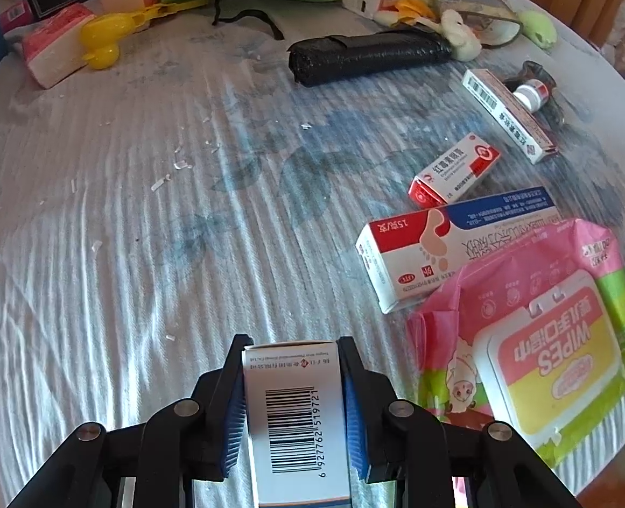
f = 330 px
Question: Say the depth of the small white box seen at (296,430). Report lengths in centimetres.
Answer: The depth is 8.6 centimetres.

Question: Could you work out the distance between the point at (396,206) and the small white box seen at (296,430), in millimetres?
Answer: It's about 135 millimetres.

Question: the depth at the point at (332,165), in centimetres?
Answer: I'd say 19.2 centimetres.

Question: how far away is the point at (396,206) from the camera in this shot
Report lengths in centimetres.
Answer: Maybe 18.3 centimetres.

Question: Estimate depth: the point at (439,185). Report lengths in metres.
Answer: Looks like 0.170 metres.

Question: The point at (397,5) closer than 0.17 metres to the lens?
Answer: nope

